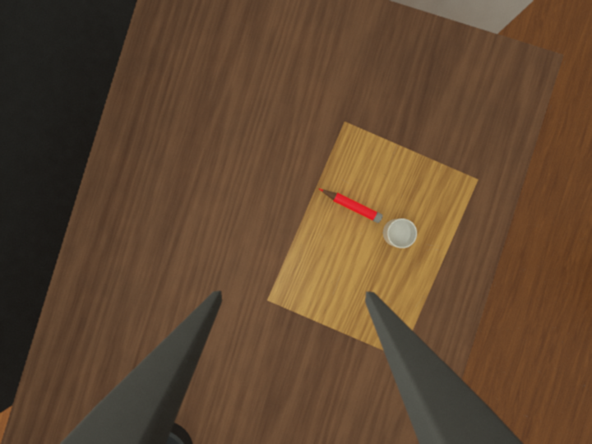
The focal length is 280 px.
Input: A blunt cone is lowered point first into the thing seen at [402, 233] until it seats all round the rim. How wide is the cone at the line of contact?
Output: 3.9 cm
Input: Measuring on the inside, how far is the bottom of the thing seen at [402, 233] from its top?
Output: 1.9 cm
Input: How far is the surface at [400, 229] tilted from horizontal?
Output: 0°
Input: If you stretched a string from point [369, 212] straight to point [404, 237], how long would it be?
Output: 6.6 cm
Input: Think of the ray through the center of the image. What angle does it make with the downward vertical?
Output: 0°
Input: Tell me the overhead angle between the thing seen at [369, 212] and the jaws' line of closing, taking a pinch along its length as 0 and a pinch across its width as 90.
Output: 26°
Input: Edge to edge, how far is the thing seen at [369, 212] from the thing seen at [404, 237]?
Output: 1.2 cm
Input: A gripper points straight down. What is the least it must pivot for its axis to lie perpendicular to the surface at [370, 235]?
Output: 0°
